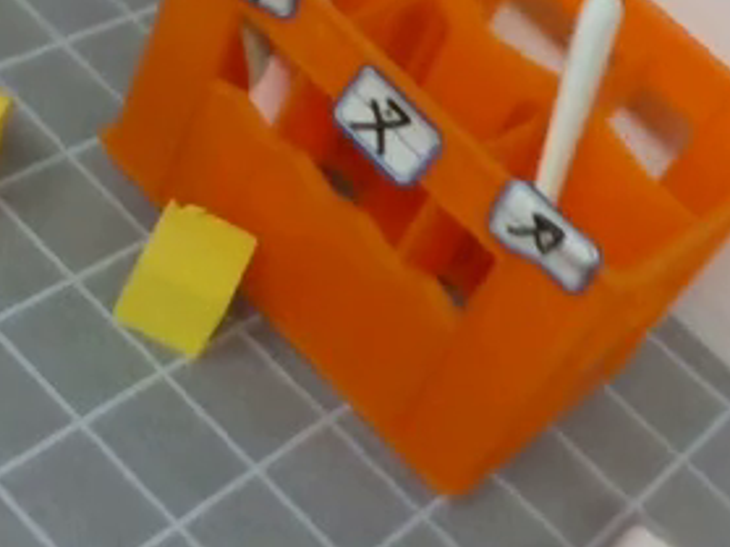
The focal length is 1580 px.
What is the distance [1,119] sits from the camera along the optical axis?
56.4 centimetres

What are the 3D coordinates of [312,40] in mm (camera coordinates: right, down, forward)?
(-17, -77, 522)

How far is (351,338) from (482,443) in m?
0.061

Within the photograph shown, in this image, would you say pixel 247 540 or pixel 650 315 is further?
pixel 650 315

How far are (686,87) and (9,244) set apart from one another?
258mm

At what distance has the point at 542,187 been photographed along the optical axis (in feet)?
1.794

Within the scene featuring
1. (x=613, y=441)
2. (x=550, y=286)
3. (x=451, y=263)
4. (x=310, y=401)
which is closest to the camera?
(x=550, y=286)

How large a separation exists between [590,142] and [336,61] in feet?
0.315

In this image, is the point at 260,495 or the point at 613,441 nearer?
the point at 260,495

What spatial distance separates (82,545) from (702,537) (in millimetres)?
254

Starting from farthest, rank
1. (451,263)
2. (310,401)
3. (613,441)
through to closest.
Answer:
(613,441)
(310,401)
(451,263)

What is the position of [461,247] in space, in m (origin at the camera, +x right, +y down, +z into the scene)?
(0.033, -0.009, 0.547)

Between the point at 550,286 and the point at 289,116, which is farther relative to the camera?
the point at 289,116

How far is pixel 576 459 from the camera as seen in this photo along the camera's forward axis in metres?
0.629

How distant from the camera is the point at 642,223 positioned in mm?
546

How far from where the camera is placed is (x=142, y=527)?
525 millimetres

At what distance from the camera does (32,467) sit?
521 mm

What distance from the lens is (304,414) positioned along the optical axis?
0.584 m

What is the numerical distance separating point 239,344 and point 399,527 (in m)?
0.091

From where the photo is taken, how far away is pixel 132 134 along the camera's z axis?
60.3cm

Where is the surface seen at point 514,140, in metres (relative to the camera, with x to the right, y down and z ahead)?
(0.052, -0.046, 0.551)

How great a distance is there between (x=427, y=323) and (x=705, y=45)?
0.179 metres

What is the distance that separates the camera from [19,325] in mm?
553
